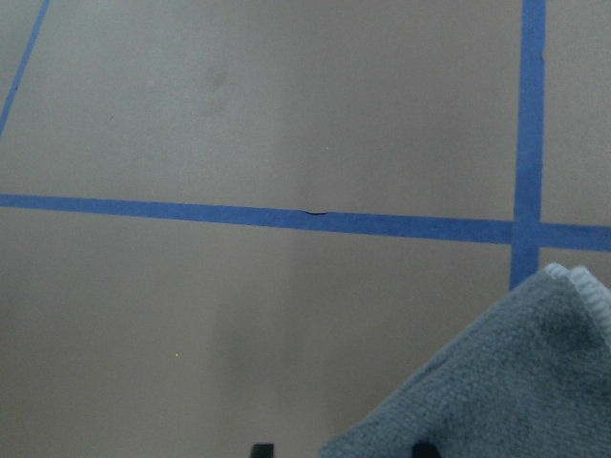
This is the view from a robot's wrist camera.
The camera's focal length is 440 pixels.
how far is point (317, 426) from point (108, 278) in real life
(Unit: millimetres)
157mm
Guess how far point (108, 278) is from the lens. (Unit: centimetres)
26.8cm
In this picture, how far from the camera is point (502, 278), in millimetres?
178mm
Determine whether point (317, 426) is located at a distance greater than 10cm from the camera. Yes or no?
Yes
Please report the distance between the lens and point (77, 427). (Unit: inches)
9.7in
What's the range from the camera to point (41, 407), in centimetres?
26.2cm
